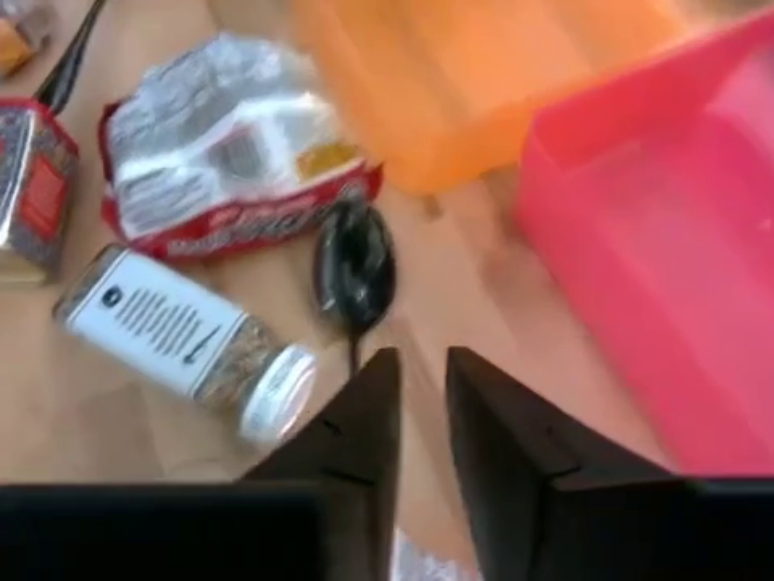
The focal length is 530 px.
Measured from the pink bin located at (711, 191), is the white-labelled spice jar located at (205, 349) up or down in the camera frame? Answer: down
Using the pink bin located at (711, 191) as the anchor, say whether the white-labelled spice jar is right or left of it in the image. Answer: left
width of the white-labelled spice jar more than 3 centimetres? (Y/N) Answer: Y
